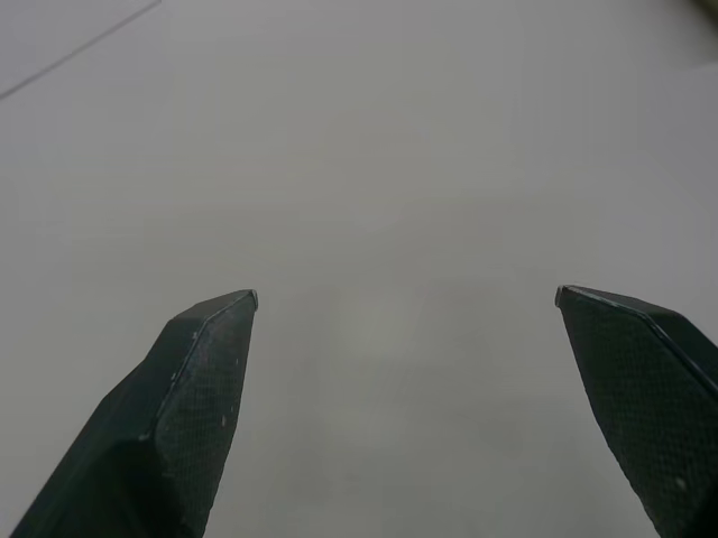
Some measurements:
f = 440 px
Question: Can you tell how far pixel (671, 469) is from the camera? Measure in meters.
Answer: Maybe 0.064 m.

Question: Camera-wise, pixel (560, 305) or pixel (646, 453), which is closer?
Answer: Closer: pixel (646, 453)

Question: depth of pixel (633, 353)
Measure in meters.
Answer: Depth: 0.073 m.

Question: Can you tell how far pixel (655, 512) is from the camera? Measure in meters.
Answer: Depth: 0.067 m.

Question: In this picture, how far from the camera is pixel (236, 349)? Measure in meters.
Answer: The camera is 0.085 m from pixel (236, 349).

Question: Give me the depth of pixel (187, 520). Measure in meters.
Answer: 0.062 m, roughly.

